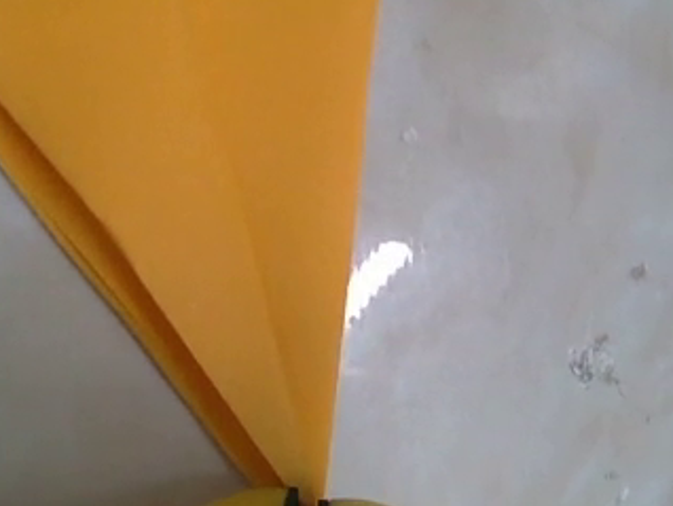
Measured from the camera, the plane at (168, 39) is eighty-six millimetres away.
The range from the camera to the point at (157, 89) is eighty-six millimetres.
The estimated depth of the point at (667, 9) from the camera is one hundred thirty millimetres.
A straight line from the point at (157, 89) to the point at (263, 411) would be thirty-seven millimetres long.
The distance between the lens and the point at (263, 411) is ninety-four millimetres.
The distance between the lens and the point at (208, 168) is eighty-nine millimetres.
